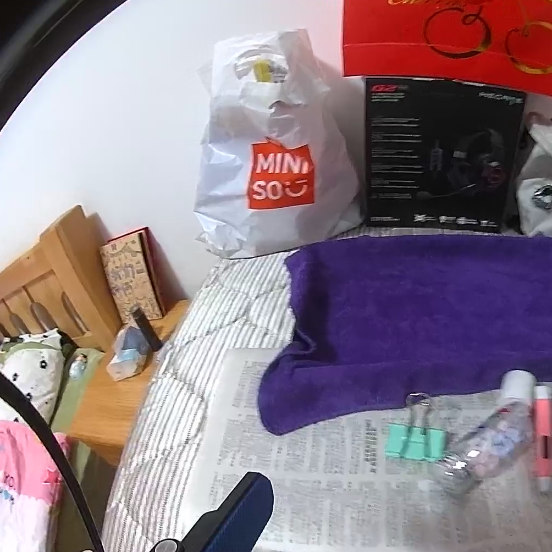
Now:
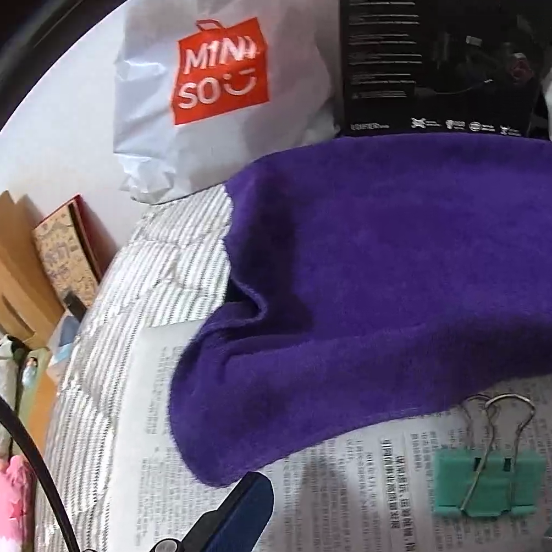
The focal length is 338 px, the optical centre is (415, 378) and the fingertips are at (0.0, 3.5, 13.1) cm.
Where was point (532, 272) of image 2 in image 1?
[470, 336]
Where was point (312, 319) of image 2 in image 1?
[337, 355]
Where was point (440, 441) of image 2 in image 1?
[395, 422]
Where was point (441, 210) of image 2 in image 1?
[422, 292]
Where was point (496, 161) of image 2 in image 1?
[467, 254]
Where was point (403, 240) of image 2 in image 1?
[394, 312]
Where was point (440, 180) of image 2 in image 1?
[425, 269]
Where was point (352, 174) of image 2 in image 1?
[367, 264]
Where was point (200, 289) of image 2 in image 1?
[268, 329]
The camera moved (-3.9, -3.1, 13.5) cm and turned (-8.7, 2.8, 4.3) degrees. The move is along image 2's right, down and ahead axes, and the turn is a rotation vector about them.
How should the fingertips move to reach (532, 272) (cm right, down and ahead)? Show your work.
Match in image 1: (470, 336)
Lens distortion: too large to triangulate
Depth ≈ 18.9 cm
Right of the camera ≈ 7.1 cm
Down from the camera ≈ -6.4 cm
From the fingertips = (right, down, depth) − fingertips = (7.1, -6.4, 18.9) − (0.0, 3.5, 13.1) = (7.1, -9.9, 5.8) cm
If I closed now, would that point be between the fingertips? no
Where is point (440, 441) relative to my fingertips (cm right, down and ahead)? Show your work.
Match in image 1: (395, 422)
Lens distortion: small
Corrected for the turn = (395, 422) rotated by (8.7, -2.8, -4.3) degrees = (380, 373)
Shift in y = 373 − 441 = -68 px
Pixels from centre = 373 − 378 = -5 px
Depth = (focal length × move down − pixels from centre × move ahead) ÷ shift = (338 × (-3.1) − (-5) × 13.5) ÷ (-68) = (-1047.8 − (-67.5)) ÷ (-68) = -980.3 ÷ (-68) = 14.4 cm
Right of the camera = (x − centre x) × depth ÷ focal length = (440 − 415) × 14.4 ÷ 338 = 1.1 cm
Down from the camera = (y − centre y) × depth ÷ focal length = (441 − 378) × 14.4 ÷ 338 = 2.7 cm
From the fingertips = (right, down, depth) − fingertips = (1.1, 2.7, 14.4) − (0.0, 3.5, 13.1) = (1.1, -0.8, 1.3) cm
If I closed now, would that point be between the fingertips? maybe
